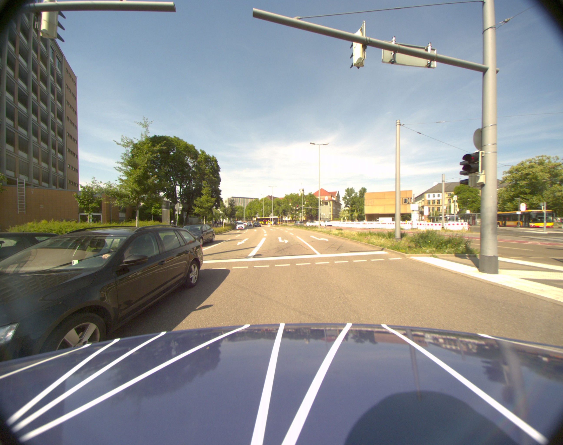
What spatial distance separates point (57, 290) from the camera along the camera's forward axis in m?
2.21

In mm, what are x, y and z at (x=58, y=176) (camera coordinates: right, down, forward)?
(-46128, -9838, 40768)

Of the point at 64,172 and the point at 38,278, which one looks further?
the point at 64,172

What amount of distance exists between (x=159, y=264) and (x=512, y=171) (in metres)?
99.0

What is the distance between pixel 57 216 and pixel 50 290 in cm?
3066

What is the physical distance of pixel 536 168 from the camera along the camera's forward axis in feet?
189

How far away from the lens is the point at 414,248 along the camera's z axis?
961 cm

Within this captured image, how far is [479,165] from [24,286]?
8586mm

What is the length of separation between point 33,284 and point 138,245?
3.67 feet

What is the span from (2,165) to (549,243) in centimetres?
5672

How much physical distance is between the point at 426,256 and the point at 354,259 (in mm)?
2870

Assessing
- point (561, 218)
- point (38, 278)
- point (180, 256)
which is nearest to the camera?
point (38, 278)

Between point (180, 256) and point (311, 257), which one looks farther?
point (311, 257)

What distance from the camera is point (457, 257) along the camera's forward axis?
7751mm

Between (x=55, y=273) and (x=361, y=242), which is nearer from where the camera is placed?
(x=55, y=273)

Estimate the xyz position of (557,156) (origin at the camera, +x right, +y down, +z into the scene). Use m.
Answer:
(80.21, -19.75, 57.73)

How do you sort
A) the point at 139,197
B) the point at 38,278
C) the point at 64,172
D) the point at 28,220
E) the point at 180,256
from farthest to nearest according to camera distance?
the point at 64,172
the point at 28,220
the point at 139,197
the point at 180,256
the point at 38,278

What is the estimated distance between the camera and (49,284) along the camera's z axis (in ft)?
7.55

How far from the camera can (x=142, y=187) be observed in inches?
434

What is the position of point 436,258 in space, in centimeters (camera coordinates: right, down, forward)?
(582, 129, 748)

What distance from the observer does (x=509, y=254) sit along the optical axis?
355 inches

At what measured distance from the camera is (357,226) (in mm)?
40500

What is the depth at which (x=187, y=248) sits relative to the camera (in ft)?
15.5
